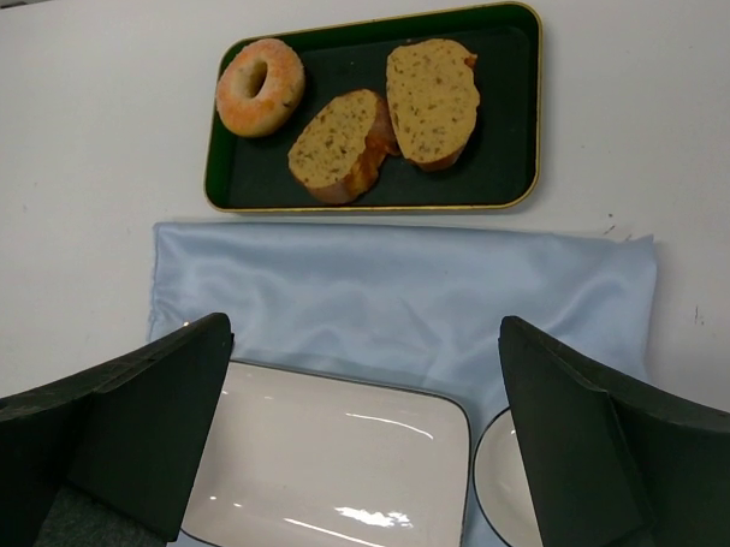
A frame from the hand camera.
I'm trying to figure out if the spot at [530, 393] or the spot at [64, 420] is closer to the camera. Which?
spot at [64, 420]

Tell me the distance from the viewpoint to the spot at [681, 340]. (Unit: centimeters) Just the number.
32.9

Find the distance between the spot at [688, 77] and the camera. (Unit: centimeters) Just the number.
35.1

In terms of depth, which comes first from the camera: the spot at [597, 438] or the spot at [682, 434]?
spot at [682, 434]

